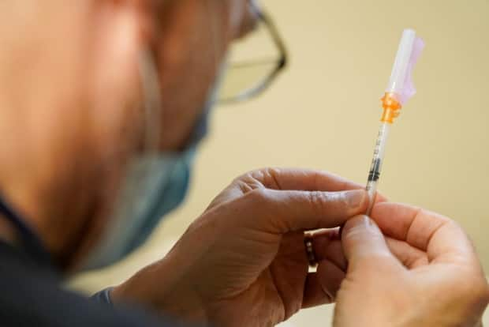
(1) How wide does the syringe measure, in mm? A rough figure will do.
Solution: Probably around 13 mm.
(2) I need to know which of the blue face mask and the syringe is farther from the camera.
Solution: The more distant is the syringe.
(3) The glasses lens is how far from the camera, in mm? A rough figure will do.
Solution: That's 465 mm.
